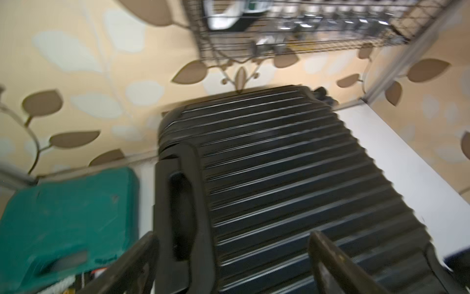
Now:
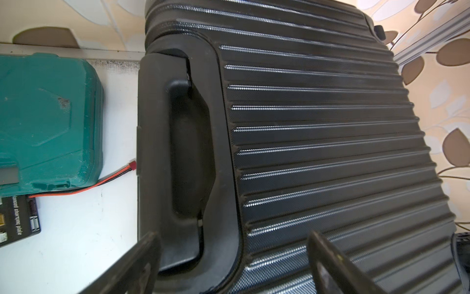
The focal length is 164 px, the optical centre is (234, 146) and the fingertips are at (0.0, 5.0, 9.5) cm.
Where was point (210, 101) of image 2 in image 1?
[190, 178]
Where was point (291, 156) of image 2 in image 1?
[250, 204]
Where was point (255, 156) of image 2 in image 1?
[224, 209]
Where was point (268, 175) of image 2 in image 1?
[234, 220]
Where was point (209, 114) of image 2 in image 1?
[192, 188]
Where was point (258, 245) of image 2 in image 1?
[228, 272]
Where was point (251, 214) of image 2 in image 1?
[222, 250]
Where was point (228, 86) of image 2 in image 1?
[204, 167]
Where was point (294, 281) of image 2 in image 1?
out of view
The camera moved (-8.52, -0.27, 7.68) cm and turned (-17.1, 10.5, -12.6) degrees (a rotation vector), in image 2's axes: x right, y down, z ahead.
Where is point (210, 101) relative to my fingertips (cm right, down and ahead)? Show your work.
In image 1: (190, 178)
Lens distortion: small
With the camera's turn undone = (190, 178) rotated by (17.1, -10.5, 12.6) degrees = (155, 115)
Parallax in x = 155 - 210 = -55 px
Pixels from centre = 155 - 234 = -79 px
Depth = (focal length × move right - pixels from centre × move ahead) / parallax = (164 × (-8.52) - (-79) × 7.68) / (-55) = (-1397.28 - (-606.72)) / (-55) = -790.56 / (-55) = 14.4 cm
Right of the camera ≈ -2.1 cm
Down from the camera ≈ -3.7 cm
Offset = (right, down, depth) - fingertips = (-2.1, -3.7, 14.4) - (0.0, 5.0, 9.5) = (-2.1, -8.7, 4.9) cm
Between the fingers? no
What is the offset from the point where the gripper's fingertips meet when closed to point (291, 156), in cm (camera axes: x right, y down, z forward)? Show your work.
In image 1: (250, 204)
Lens distortion: small
With the camera's turn undone = (250, 204) rotated by (17.1, -10.5, 12.6) degrees = (213, 152)
Parallax in x = 213 - 291 = -78 px
Pixels from centre = 213 - 234 = -21 px
Depth = (focal length × move right - pixels from centre × move ahead) / parallax = (164 × (-8.52) - (-21) × 7.68) / (-78) = (-1397.28 - (-161.28)) / (-78) = -1236 / (-78) = 15.8 cm
Right of the camera = (x - centre x) × depth / focal length = (291 - 234) × 15.8 / 164 = 5.5 cm
Down from the camera = (y - centre y) × depth / focal length = (156 - 146) × 15.8 / 164 = 1.0 cm
Offset = (right, down, depth) - fingertips = (5.5, 1.0, 15.8) - (0.0, 5.0, 9.5) = (5.5, -4.0, 6.3) cm
Between the fingers? no
